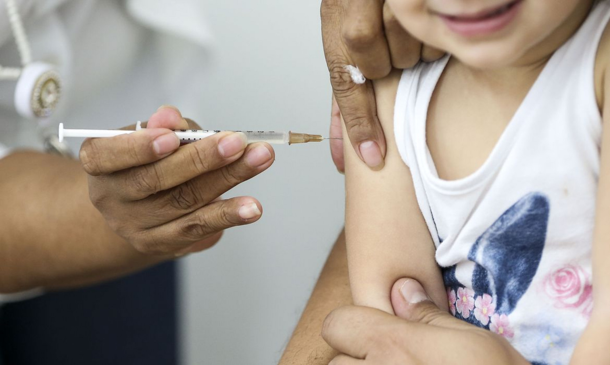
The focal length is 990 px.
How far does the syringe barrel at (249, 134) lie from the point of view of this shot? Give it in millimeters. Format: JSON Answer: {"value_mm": 538}
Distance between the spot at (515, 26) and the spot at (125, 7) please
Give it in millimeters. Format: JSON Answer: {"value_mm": 382}
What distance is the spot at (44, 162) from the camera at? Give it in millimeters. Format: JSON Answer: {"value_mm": 650}
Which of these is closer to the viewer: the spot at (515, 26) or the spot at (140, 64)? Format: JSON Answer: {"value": "spot at (515, 26)"}
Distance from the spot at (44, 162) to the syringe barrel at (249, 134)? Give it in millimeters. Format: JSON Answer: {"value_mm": 181}
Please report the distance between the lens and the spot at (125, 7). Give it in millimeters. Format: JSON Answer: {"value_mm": 719}
